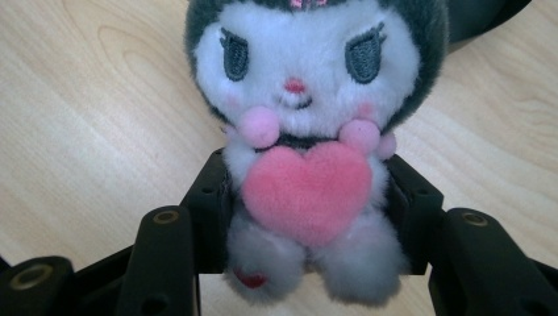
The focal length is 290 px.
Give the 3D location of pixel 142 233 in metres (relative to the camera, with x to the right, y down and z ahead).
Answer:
(-0.031, 0.017, 0.065)

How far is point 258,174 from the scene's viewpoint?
0.239ft

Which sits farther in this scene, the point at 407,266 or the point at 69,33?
the point at 69,33

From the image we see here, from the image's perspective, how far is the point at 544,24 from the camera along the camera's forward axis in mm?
181

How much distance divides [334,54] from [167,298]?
0.06 m

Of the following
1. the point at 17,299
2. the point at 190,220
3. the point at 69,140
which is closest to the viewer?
the point at 17,299

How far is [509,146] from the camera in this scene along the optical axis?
178mm

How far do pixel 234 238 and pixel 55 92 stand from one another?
165 mm

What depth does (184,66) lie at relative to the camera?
0.17m

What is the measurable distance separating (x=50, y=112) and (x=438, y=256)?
0.21m

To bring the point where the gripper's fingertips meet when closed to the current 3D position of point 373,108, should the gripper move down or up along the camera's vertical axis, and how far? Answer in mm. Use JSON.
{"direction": "up", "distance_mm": 21}

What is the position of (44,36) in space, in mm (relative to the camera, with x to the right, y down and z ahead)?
(-142, -74, 172)

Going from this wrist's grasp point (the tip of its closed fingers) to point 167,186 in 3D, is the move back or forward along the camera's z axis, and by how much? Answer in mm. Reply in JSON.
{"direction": "forward", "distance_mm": 60}

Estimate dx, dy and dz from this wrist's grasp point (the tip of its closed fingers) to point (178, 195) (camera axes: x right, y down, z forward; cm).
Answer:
(-6.9, 1.4, 6.0)

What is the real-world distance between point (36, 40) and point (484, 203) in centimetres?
29.3

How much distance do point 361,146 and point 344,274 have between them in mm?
33

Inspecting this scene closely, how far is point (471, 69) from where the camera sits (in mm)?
179

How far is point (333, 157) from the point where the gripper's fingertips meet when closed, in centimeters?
4.2

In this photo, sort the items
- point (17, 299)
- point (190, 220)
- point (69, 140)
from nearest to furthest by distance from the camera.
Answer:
1. point (17, 299)
2. point (190, 220)
3. point (69, 140)

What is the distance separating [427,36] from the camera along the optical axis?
0.07 meters

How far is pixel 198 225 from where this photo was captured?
0.252ft

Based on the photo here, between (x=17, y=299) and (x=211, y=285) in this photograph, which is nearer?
(x=17, y=299)

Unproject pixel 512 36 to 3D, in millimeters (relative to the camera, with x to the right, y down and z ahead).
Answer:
(149, -78, 180)

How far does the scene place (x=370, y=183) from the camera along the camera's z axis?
75 mm

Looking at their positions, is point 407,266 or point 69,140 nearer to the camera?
point 407,266

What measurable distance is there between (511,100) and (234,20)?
193 mm

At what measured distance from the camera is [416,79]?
0.07 metres
